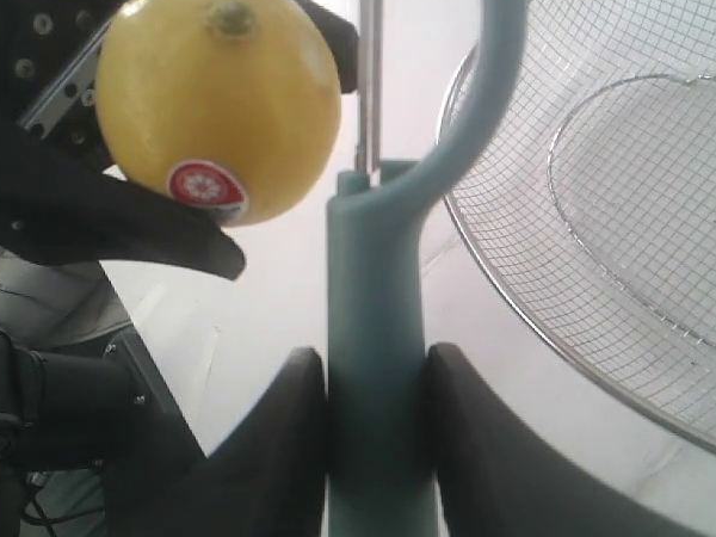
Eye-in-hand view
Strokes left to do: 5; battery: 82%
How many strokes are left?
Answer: There are 5 strokes left.
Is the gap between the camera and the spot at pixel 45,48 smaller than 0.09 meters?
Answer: no
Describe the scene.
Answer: A gripper with dark fingers holds a tool with a muted teal handle over a pale surface. Another dark gripper holds a yellow fruit with a sticker on it at the upper left. A round wire mesh basket or strainer sits on the right.
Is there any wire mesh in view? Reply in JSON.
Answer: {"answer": "yes"}
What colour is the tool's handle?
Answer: The handle is a muted teal green.
